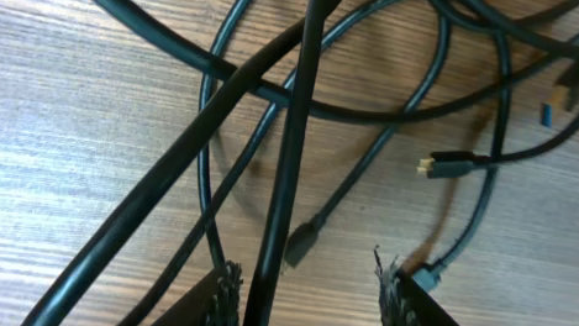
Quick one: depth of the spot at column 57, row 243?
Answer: 22.8 centimeters
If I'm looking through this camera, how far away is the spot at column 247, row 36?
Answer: 18.0 centimeters
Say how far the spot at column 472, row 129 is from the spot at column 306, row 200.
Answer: 9.7 centimeters
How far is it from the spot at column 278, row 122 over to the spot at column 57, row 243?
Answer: 13.9 centimeters
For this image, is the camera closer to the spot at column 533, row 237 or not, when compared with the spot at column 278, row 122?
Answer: no
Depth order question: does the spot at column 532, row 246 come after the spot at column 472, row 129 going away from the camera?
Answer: yes
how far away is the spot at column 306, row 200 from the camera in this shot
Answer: 22.2 centimeters
